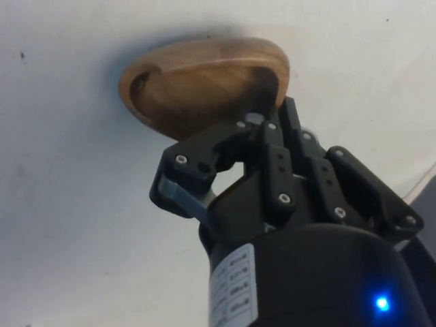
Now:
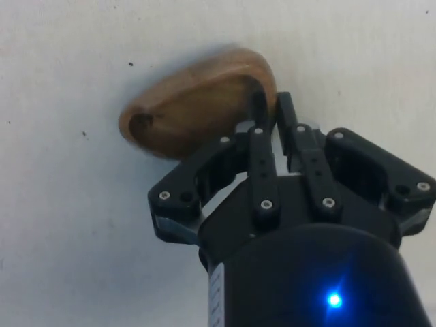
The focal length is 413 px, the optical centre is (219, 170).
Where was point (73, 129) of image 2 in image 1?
[8, 56]
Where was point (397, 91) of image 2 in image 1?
[334, 90]
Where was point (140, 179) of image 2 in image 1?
[71, 130]
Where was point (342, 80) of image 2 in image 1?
[297, 69]
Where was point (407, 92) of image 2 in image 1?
[340, 93]
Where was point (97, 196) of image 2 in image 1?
[11, 142]
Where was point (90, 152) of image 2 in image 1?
[20, 89]
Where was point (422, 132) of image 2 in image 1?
[338, 130]
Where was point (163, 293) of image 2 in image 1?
[54, 259]
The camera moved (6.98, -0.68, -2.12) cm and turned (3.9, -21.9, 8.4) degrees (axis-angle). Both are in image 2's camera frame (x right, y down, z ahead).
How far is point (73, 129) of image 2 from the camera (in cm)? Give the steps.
Match in image 1: (8, 56)
Lens distortion: small
Without the rotation = (8, 56) rotated by (-3.9, 21.9, -8.4) degrees = (173, 114)
Disparity in x = 173 - 73 = 100 px
Pixels from centre = 173 - 219 = -46 px
Depth = (focal length * move right - pixels from centre * move ahead) / disparity = (413 * 6.98 - (-46) * (-2.12)) / 100 = (2882.74 - 97.52) / 100 = 2785.22 / 100 = 27.9 cm
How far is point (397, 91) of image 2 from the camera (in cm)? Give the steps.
Match in image 1: (334, 90)
Lens distortion: small
Without the rotation = (334, 90) rotated by (-3.9, 21.9, -8.4) degrees = (517, 74)
Disparity in x = 517 - 397 = 120 px
Pixels from centre = 517 - 219 = 298 px
Depth = (focal length * move right - pixels from centre * move ahead) / disparity = (413 * 6.98 - 298 * (-2.12)) / 120 = (2882.74 - (-631.76)) / 120 = 3514.5 / 120 = 29.3 cm
